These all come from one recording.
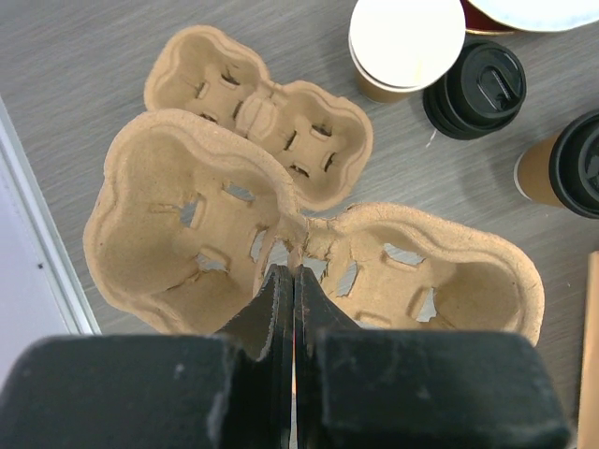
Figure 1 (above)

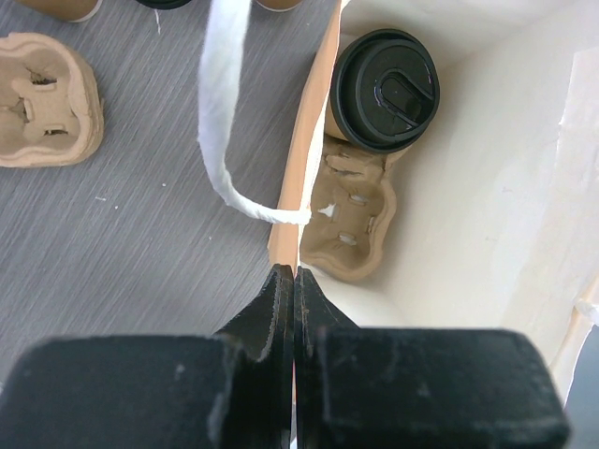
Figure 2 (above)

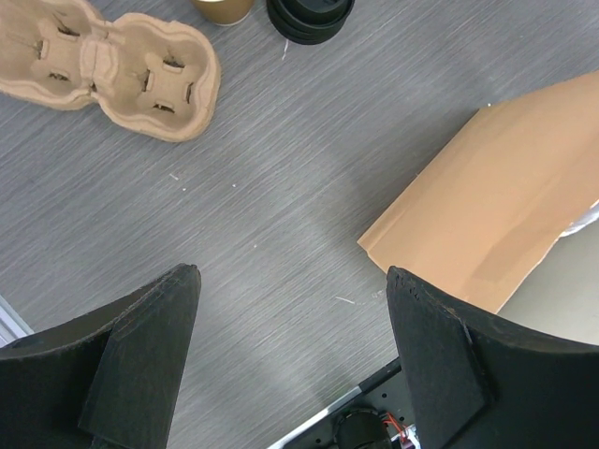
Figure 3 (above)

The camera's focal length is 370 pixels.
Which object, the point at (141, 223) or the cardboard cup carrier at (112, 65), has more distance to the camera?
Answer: The point at (141, 223)
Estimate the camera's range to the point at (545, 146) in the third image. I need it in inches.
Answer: 9 inches
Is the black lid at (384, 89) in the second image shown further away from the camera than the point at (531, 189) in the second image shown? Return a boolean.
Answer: True
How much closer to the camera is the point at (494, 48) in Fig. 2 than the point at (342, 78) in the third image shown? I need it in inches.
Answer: 7 inches
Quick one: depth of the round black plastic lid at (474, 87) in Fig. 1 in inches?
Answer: 13 inches
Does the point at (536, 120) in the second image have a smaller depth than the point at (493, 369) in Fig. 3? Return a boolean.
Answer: False
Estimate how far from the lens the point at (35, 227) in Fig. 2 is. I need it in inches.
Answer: 15 inches
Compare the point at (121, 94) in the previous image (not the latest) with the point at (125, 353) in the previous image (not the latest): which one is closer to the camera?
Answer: The point at (125, 353) in the previous image (not the latest)
